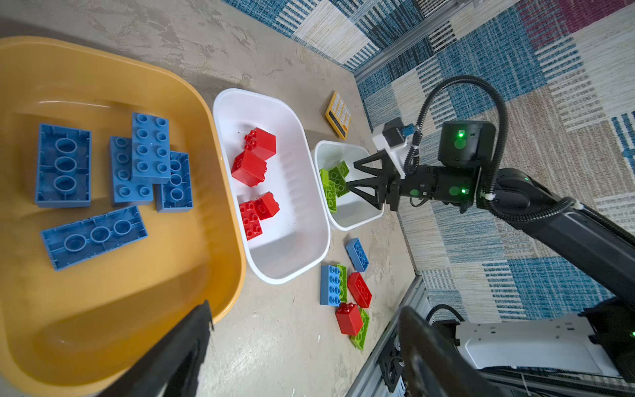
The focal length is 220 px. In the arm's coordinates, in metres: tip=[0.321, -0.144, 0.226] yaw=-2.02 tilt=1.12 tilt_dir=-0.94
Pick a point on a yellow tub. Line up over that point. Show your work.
Yellow tub: at (84, 317)
Going straight down, the gripper lands at: (161, 314)
Gap right in the picture ≈ -0.058 m
Gap up in the picture ≈ -0.002 m
Picture right, in the arm's axes = (cos(yaw), sin(yaw)) = (cos(-2.02), sin(-2.02)) = (-0.434, -0.901)
Picture up, in the arm's axes = (-sin(yaw), cos(yaw)) = (0.901, -0.434)
Move = gap right × picture right + gap up × picture up = -0.058 × (-0.434, -0.901) + (-0.002) × (0.901, -0.434) = (0.023, 0.053) m
New position = tip + move = (0.321, -0.144) + (0.023, 0.053) = (0.344, -0.091) m
Distance to move = √(0.023² + 0.053²) = 0.058 m
Lined up before moving (within 0.02 m)? 0.058 ≥ 0.02, so no
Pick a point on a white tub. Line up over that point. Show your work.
White tub: at (289, 247)
Going straight down, the gripper lands at: (161, 314)
Gap right in the picture ≈ 0.170 m
Gap up in the picture ≈ 0.091 m
Picture right, in the arm's axes = (cos(yaw), sin(yaw)) = (cos(-2.02), sin(-2.02)) = (-0.434, -0.901)
Picture up, in the arm's axes = (-sin(yaw), cos(yaw)) = (0.901, -0.434)
Move = gap right × picture right + gap up × picture up = 0.170 × (-0.434, -0.901) + 0.091 × (0.901, -0.434) = (0.008, -0.193) m
New position = tip + move = (0.321, -0.144) + (0.008, -0.193) = (0.329, -0.337) m
Distance to move = √(0.008² + (-0.193)²) = 0.193 m
Lined up before moving (within 0.02 m)? 0.193 ≥ 0.02, so no
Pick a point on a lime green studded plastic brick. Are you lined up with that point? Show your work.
Lime green studded plastic brick: at (342, 268)
Going straight down, the gripper lands at: (161, 314)
Gap right in the picture ≈ 0.316 m
Gap up in the picture ≈ 0.072 m
Picture right, in the arm's axes = (cos(yaw), sin(yaw)) = (cos(-2.02), sin(-2.02)) = (-0.434, -0.901)
Picture up, in the arm's axes = (-sin(yaw), cos(yaw)) = (0.901, -0.434)
Move = gap right × picture right + gap up × picture up = 0.316 × (-0.434, -0.901) + 0.072 × (0.901, -0.434) = (-0.072, -0.316) m
New position = tip + move = (0.321, -0.144) + (-0.072, -0.316) = (0.249, -0.460) m
Distance to move = √((-0.072)² + (-0.316)²) = 0.324 m
Lined up (within 0.02 m)? 0.324 ≥ 0.02, so no
